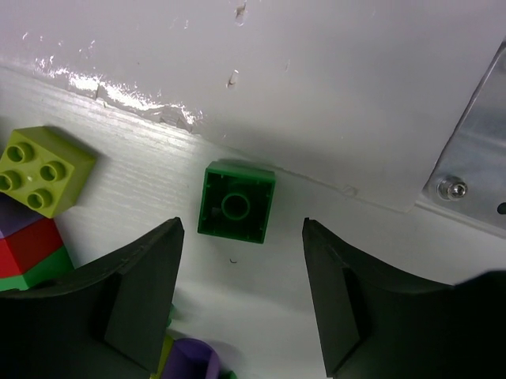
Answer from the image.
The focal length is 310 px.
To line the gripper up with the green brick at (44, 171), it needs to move ninety-two millimetres to the left.
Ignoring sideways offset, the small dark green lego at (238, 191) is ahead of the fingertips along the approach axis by ten millimetres.
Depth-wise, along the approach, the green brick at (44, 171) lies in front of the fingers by eighteen millimetres.
